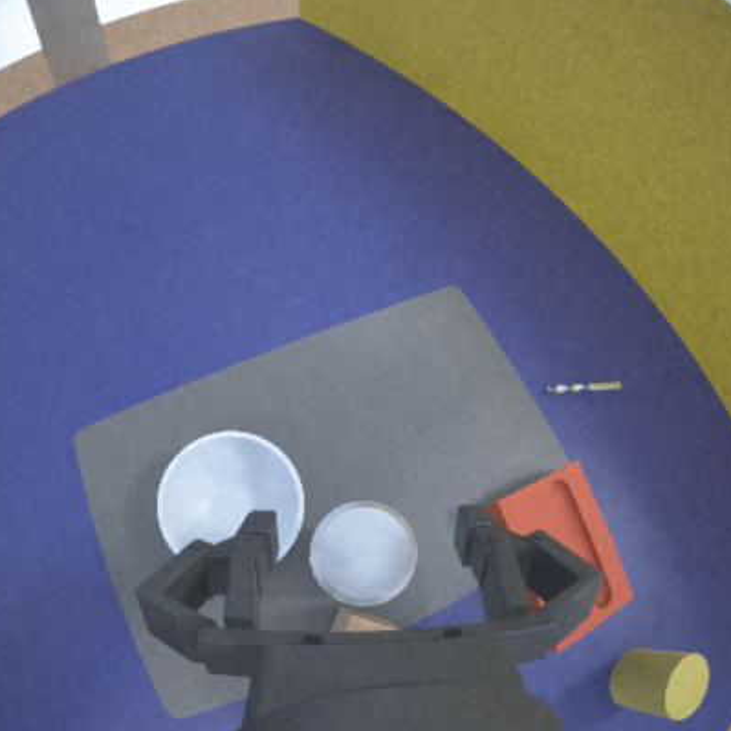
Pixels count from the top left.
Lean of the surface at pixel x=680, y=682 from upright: 89 degrees
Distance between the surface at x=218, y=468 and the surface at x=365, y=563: 173 mm
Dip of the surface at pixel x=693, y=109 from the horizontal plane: 90 degrees
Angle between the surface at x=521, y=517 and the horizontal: 0 degrees
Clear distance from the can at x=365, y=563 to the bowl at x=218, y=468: 12 mm
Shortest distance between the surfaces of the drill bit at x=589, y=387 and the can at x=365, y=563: 220 mm
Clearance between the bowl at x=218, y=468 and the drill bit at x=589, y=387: 253 mm
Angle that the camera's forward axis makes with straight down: 28 degrees
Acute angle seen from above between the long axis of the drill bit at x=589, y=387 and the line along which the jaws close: 5 degrees
